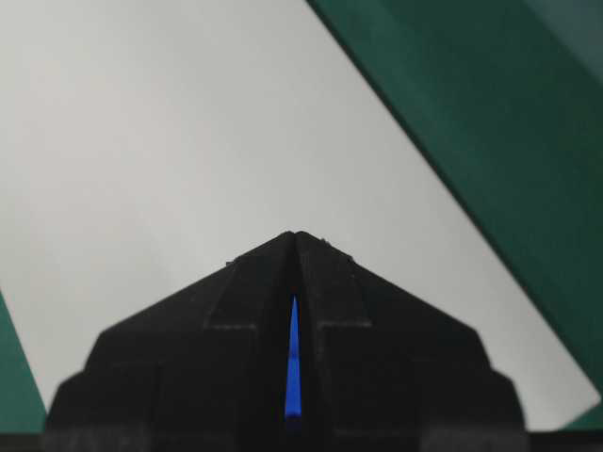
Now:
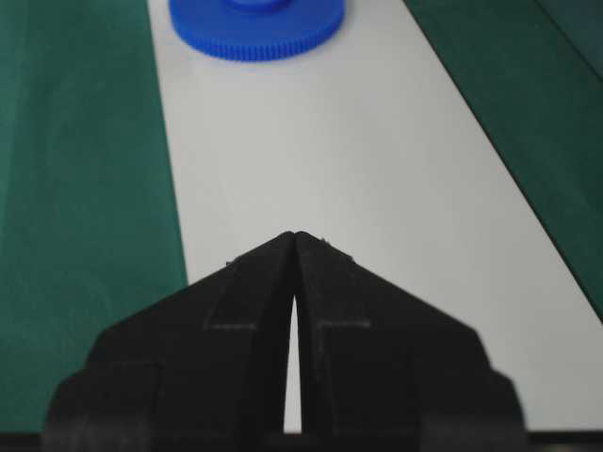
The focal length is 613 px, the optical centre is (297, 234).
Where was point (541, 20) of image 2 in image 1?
out of view
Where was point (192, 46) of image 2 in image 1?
out of view
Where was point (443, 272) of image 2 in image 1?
[240, 166]
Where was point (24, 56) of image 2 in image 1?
out of view
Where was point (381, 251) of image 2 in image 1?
[174, 161]
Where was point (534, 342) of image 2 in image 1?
[339, 214]
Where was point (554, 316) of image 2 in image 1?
[354, 183]
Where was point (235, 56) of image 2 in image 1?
out of view
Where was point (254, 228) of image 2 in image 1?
[35, 170]
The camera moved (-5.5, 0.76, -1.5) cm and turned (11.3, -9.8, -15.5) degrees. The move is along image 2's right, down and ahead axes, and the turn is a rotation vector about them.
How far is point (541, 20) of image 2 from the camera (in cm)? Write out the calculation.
In image 1: out of view, so can't triangulate
Estimated depth ≈ 47.8 cm
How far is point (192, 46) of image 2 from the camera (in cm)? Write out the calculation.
In image 1: out of view, so can't triangulate
Estimated depth ≈ 50.2 cm
